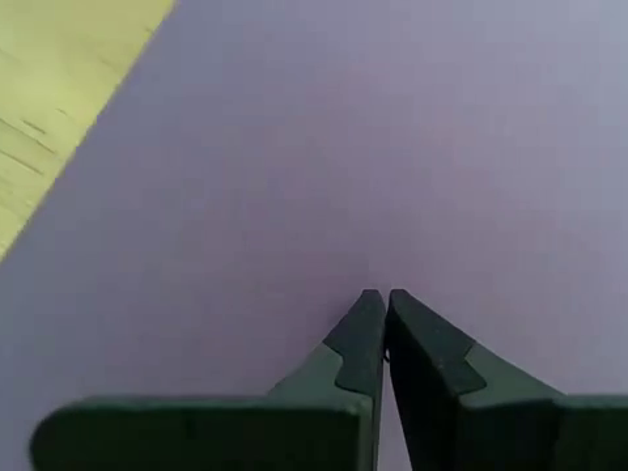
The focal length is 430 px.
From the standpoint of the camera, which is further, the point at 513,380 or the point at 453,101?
the point at 453,101

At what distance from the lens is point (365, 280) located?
12.0 cm

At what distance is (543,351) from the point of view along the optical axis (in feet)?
0.398

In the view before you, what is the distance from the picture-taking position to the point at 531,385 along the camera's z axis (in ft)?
0.193

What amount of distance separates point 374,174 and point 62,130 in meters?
0.083

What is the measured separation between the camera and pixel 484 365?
0.211 feet

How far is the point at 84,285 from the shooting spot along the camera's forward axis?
116mm

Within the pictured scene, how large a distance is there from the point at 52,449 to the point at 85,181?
95mm

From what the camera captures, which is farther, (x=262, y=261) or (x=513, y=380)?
(x=262, y=261)

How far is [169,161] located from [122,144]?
0.042ft

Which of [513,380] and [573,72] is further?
[573,72]

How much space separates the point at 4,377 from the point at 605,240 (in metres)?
0.172

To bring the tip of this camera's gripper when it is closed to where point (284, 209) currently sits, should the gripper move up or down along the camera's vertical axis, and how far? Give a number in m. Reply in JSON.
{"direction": "up", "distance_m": 0.026}

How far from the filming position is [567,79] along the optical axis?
121mm

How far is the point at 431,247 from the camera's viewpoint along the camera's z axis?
120mm

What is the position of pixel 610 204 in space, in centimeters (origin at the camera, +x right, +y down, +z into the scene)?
(9.0, -0.9, 12.2)

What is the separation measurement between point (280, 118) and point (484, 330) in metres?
0.084

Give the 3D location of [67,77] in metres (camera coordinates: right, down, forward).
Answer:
(-0.064, -0.041, 0.115)

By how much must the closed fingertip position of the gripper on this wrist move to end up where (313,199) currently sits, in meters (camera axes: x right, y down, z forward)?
(-0.019, -0.029, 0.010)

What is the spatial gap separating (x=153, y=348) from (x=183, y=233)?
3.2 cm

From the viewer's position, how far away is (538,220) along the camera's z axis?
12.1 cm

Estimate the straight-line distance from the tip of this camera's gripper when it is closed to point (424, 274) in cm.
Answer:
1.9

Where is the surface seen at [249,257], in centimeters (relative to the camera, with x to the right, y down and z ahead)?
(-1.7, 0.6, 11.8)

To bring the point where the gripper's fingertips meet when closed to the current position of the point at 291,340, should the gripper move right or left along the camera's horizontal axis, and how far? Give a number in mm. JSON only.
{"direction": "left", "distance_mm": 25}

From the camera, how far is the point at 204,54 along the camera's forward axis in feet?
0.384
